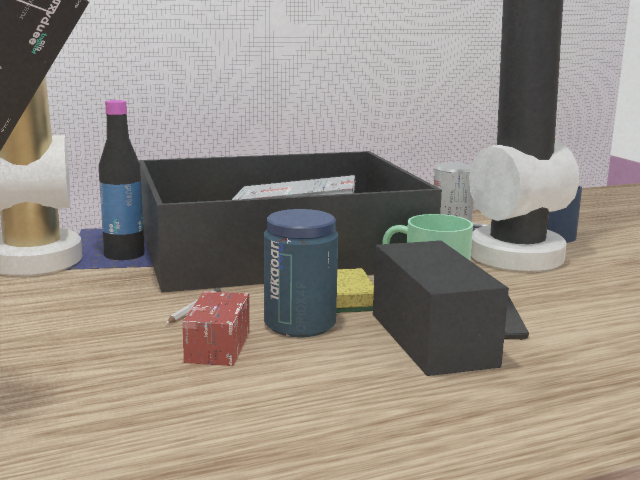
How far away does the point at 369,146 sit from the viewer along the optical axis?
186.5 cm

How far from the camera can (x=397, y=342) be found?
921mm

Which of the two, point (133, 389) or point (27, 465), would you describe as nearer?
point (27, 465)

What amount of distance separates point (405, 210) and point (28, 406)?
0.578m

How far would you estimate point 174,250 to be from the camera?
1.050 metres

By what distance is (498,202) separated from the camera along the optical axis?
116.3cm

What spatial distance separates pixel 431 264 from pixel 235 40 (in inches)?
37.00

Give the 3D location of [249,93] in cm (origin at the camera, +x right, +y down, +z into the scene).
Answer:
(-15.2, -31.6, 171.8)

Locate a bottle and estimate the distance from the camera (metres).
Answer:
[120, 188], 1.154 metres

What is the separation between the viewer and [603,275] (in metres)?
1.163

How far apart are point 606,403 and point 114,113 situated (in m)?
0.755

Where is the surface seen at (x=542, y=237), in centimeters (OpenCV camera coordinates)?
(33.2, -0.4, 119.1)

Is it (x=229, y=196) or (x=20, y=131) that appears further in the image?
(x=229, y=196)

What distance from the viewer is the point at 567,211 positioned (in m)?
1.298

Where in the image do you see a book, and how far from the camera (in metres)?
(299, 188), 1.211 metres

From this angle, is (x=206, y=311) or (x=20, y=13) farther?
(x=206, y=311)

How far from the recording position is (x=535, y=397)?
0.803 meters

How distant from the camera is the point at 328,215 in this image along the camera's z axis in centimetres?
94.0

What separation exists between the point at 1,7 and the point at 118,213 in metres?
0.550
